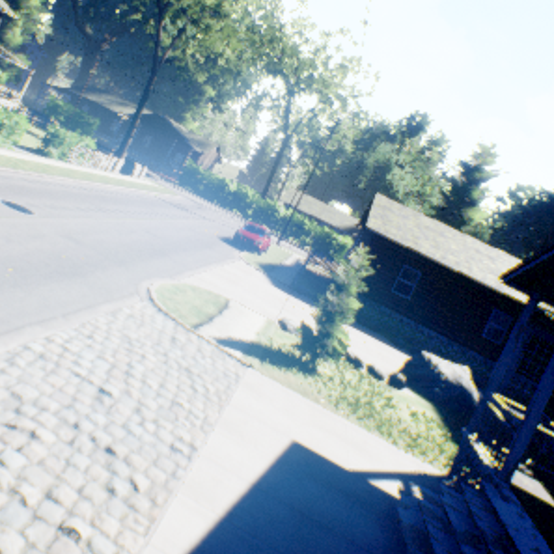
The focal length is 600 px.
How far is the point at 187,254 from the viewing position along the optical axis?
2528 centimetres

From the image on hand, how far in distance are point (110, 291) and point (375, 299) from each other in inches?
799

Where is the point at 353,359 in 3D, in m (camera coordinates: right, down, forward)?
(2.41, 2.47, 20.32)

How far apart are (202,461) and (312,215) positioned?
7018cm

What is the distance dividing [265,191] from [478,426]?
214 feet

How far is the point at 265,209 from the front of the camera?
65419mm

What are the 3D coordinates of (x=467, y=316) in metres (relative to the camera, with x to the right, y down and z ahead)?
(9.79, 1.74, 32.49)

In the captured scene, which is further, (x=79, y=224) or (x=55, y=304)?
(x=79, y=224)

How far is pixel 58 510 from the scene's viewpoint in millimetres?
6607

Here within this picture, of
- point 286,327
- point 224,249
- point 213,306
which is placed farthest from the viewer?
point 224,249

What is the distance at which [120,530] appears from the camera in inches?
271

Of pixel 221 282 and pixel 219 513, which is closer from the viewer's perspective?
pixel 219 513

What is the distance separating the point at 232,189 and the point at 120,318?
53.8m

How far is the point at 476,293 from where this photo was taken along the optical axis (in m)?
32.3

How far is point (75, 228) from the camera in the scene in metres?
19.6

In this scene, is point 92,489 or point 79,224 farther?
point 79,224

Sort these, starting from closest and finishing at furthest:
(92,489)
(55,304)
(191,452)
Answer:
(92,489), (191,452), (55,304)

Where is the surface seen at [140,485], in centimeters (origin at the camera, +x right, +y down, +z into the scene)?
(-170, 247, 783)

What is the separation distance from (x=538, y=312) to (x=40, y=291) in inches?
1060

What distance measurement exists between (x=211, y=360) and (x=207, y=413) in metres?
2.73

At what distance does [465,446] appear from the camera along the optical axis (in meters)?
14.3

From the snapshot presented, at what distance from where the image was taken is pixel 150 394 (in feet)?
33.9

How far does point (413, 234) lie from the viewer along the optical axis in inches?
1303
